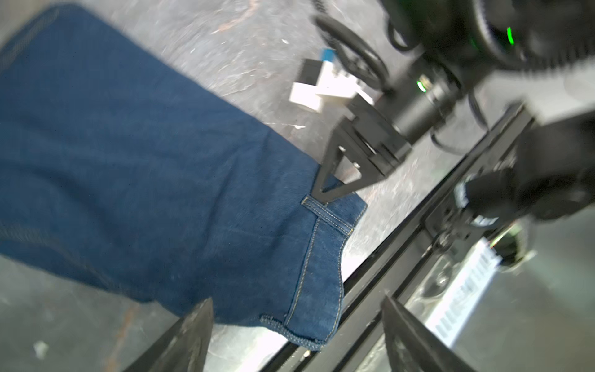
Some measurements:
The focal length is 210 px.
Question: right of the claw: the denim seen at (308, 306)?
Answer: yep

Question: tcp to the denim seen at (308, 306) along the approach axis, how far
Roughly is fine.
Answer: 0.06 m

